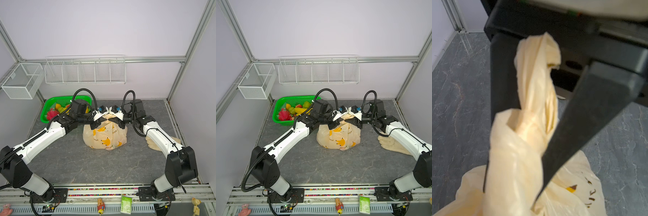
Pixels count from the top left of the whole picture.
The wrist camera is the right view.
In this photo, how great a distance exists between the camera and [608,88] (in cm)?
7.6

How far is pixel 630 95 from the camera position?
0.247ft

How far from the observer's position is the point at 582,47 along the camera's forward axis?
0.08 m

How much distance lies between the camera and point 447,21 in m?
0.65

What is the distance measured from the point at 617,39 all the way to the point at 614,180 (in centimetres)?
31.6

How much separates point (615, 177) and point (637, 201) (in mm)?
44

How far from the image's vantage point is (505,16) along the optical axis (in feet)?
0.28

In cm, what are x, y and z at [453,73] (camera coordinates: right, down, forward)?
(-26.5, -9.8, 52.9)

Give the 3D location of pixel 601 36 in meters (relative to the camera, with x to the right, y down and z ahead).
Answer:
(0.023, -0.027, 0.083)

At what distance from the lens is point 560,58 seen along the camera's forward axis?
82mm

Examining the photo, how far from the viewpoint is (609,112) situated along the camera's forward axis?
0.08m

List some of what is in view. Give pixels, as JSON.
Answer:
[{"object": "loose knot", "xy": [515, 142]}]

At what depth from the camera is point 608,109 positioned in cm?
7.8

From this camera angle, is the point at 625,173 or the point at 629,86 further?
the point at 625,173

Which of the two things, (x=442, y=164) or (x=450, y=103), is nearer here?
(x=442, y=164)

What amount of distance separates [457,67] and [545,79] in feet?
1.78

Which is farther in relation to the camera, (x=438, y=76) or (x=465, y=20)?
(x=465, y=20)

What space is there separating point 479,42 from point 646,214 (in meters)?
0.58
